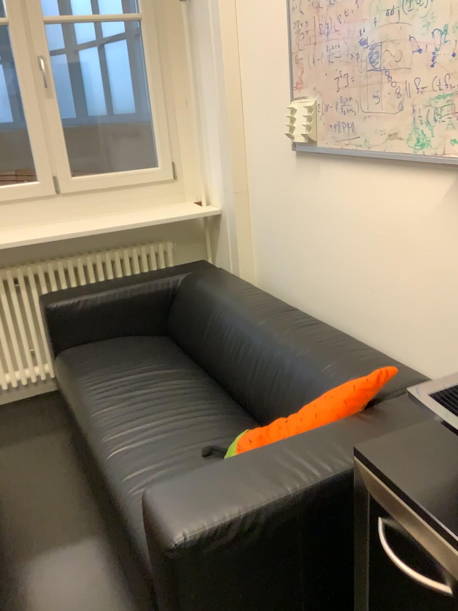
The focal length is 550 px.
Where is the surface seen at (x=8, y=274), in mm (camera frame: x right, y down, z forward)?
(-1050, -145, 2596)

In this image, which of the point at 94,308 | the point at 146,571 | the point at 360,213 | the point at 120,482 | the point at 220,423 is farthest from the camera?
the point at 94,308

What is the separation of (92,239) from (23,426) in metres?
0.97

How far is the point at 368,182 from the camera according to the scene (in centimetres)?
161

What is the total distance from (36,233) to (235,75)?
1170 millimetres

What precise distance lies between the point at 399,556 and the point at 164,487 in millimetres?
557

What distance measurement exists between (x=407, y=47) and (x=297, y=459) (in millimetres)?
1019

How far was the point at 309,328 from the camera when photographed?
1.90 m

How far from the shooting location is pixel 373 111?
4.90ft

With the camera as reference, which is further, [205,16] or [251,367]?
[205,16]

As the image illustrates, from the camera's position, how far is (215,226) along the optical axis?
9.99 feet

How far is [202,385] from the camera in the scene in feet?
6.90

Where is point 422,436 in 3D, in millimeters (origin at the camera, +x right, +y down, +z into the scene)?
(301, 203, 849)

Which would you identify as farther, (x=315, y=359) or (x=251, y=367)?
(x=251, y=367)

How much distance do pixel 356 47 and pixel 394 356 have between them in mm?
900

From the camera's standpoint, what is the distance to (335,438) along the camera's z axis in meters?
1.33

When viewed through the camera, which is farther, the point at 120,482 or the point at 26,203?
the point at 26,203

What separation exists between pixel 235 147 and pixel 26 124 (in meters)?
1.05

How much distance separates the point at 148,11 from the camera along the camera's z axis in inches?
106

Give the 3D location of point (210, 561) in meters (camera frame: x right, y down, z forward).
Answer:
(-0.04, 0.52, 1.11)

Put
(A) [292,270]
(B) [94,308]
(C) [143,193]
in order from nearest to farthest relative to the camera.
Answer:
(A) [292,270] < (B) [94,308] < (C) [143,193]

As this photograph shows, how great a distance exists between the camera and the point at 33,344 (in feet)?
8.87

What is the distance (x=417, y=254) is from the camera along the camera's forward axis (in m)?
1.47
